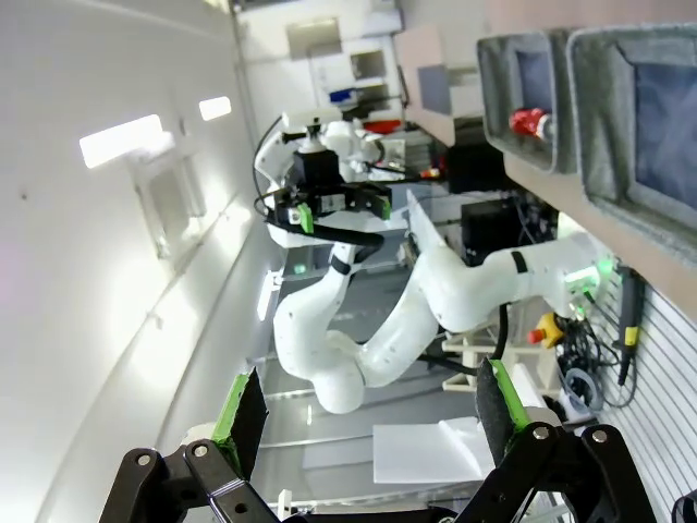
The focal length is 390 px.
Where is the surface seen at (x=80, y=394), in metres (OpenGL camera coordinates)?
(-1.286, -0.596, -1.542)

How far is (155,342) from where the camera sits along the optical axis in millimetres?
2307

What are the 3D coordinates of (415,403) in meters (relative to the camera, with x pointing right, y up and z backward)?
(0.627, -1.239, -3.544)

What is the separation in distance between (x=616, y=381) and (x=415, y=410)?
9.677 feet

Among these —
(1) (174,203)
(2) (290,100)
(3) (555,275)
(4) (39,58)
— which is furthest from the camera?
(2) (290,100)

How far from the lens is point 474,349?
2202 mm

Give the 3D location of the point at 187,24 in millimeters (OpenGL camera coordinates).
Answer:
(-1696, 2603, -3412)

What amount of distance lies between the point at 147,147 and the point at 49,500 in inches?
92.59

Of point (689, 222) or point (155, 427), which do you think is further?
point (155, 427)

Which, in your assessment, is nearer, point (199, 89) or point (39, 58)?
point (39, 58)

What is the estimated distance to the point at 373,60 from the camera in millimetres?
5332

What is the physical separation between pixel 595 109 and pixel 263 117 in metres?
5.835

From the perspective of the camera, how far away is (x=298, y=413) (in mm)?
3572

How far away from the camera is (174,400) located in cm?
237.6

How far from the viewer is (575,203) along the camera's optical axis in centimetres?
59.8

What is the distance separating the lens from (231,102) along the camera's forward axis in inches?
181.91

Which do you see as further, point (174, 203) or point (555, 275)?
point (174, 203)

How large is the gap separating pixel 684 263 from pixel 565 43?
13.28 inches

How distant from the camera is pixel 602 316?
745mm

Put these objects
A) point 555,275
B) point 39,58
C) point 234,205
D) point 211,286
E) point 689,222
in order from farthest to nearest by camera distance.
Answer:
point 234,205
point 211,286
point 39,58
point 555,275
point 689,222

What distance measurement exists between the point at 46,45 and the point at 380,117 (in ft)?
16.186

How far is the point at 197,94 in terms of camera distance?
3570 millimetres

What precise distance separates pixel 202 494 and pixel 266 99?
6118 millimetres
